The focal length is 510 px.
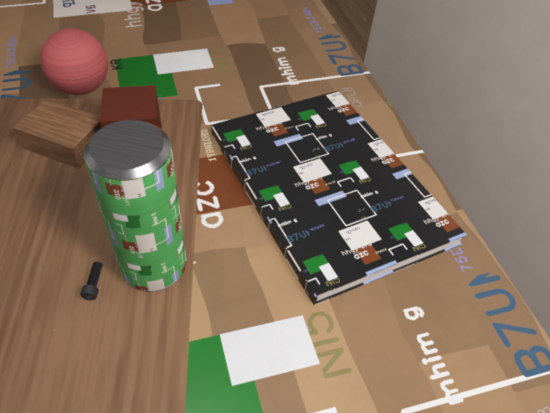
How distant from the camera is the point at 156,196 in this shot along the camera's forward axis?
31.7 centimetres

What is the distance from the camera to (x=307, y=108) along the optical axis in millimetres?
534

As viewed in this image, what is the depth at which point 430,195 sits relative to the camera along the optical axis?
46.2 cm

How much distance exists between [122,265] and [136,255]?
2.8 cm

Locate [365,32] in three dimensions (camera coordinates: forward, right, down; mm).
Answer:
(1980, 349, -672)

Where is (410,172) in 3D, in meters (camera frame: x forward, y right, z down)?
(0.480, 0.128, -0.032)

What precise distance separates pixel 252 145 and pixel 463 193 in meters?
0.392

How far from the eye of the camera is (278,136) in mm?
503

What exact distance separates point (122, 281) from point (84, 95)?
0.248m

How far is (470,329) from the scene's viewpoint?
1.284ft

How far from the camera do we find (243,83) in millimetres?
579

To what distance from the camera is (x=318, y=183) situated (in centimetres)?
46.4

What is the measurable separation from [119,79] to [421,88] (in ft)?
1.541

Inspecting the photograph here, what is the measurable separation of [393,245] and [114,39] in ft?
1.404

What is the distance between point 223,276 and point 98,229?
118 millimetres

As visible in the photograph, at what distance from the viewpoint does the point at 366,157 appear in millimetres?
490

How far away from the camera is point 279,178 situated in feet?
1.527

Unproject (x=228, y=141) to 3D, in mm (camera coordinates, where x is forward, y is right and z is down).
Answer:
(494, -45, -64)
